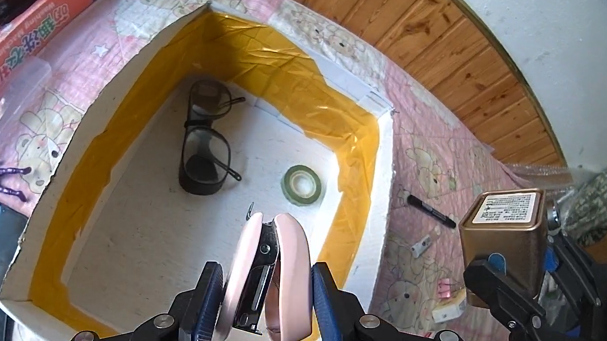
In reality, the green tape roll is 4.9 centimetres wide.
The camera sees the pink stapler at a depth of 10.8 centimetres.
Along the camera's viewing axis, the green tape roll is 31.4 centimetres out.
